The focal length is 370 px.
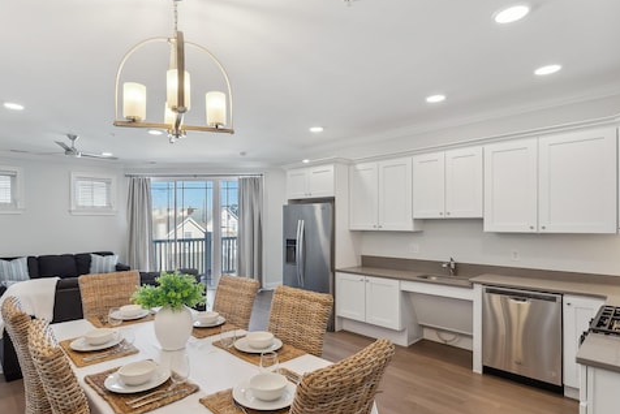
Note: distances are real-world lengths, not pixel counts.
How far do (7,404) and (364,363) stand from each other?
3176mm

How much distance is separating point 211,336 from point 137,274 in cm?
118

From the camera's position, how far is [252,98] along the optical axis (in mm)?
3591

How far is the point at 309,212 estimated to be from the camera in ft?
16.6

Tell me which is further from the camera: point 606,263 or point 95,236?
point 95,236

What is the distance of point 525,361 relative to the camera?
3.38 m

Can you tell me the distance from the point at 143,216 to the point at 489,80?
6.23 meters

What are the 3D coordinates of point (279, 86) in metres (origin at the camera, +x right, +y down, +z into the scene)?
(-0.29, -1.06, 3.32)

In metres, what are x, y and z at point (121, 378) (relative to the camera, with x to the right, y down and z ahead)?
(-0.78, 0.70, 1.40)

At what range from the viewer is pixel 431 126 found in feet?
15.1

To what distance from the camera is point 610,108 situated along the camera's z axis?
357 centimetres

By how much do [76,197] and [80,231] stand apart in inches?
25.6

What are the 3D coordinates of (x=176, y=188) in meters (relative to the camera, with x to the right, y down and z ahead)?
(-2.80, -0.39, 7.41)

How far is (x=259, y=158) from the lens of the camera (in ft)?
22.7

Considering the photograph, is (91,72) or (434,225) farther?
(434,225)

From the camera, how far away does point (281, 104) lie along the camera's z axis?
3.82m

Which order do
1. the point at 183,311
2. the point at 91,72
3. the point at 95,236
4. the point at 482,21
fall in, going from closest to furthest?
the point at 183,311, the point at 482,21, the point at 91,72, the point at 95,236

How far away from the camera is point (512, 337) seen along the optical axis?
3436 mm

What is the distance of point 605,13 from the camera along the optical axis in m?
2.38

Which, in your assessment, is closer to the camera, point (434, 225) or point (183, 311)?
point (183, 311)

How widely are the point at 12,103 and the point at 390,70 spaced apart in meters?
3.64

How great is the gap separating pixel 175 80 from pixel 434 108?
9.90ft

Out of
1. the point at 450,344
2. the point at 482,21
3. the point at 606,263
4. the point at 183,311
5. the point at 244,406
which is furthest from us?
the point at 450,344
